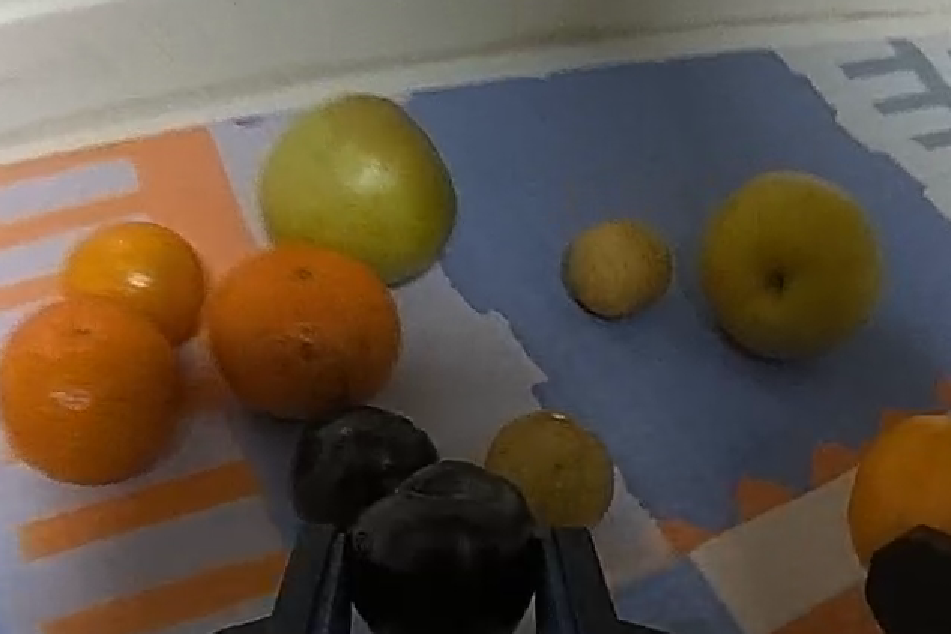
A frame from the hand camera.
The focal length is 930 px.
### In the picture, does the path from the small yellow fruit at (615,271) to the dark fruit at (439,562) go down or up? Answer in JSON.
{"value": "down"}

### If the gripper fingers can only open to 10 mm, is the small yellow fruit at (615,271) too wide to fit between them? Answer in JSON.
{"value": true}

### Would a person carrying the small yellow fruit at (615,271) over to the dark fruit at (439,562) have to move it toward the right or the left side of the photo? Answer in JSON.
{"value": "left"}

